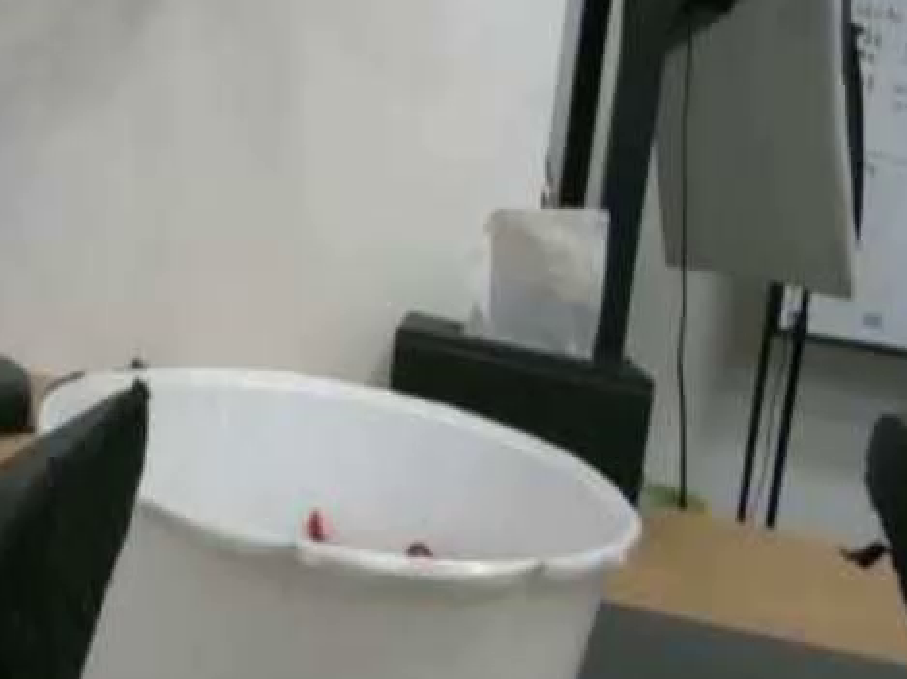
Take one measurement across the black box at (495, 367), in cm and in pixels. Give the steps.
Actual size ≈ 19.8 cm
Edges: (403, 324), (646, 437)
Apparent size = √((646 − 403)² + (437 − 324)²) = 268 px
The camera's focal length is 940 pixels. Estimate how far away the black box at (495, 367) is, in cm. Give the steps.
Distance from the camera = focal length × actual size / apparent size = 940 × 19.8 / 268 = 69.4 cm
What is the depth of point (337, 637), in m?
0.280
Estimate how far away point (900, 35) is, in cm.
264.8
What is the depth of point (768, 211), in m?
1.881
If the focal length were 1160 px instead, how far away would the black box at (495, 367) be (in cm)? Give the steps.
Distance from the camera = focal length × actual size / apparent size = 1160 × 19.8 / 268 = 85.7 cm
